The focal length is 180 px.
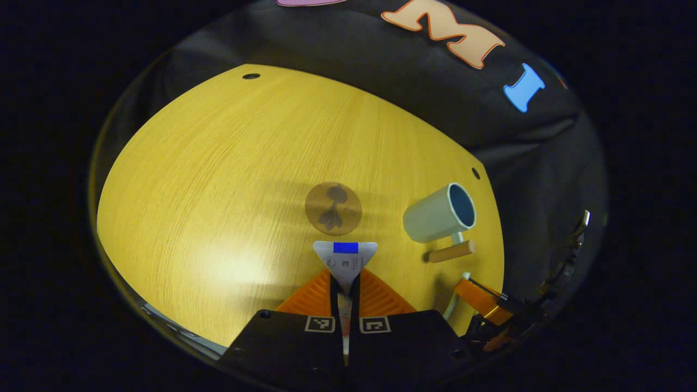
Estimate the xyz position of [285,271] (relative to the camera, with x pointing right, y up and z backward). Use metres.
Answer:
(-0.075, -0.094, -0.181)

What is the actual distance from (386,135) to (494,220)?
0.503 metres

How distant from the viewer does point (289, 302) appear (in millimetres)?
88

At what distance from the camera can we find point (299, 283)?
18.0 centimetres

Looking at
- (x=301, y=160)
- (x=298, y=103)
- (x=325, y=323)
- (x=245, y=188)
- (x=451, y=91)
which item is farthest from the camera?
(x=451, y=91)

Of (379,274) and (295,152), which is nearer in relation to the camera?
(379,274)

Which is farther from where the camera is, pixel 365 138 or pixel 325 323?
pixel 365 138

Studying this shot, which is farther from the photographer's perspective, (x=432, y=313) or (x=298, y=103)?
(x=298, y=103)

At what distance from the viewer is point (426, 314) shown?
0.215 feet

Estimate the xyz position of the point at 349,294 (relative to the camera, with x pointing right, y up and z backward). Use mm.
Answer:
(0, -80, -115)

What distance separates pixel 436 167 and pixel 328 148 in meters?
0.295

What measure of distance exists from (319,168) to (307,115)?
0.523 feet

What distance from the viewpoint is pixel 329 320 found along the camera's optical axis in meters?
0.068

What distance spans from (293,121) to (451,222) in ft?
1.105

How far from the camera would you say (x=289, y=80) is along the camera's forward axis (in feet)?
1.173

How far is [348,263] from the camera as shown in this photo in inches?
4.94

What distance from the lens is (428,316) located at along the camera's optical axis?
2.53 inches

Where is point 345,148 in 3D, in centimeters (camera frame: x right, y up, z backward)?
(-0.6, 11.1, -31.3)

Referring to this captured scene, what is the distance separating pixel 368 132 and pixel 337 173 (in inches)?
6.70

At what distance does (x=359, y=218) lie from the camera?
0.252 metres

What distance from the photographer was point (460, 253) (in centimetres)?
19.3

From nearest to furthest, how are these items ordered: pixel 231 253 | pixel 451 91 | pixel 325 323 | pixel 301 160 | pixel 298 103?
pixel 325 323 → pixel 231 253 → pixel 301 160 → pixel 298 103 → pixel 451 91

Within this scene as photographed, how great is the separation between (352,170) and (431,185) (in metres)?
0.199
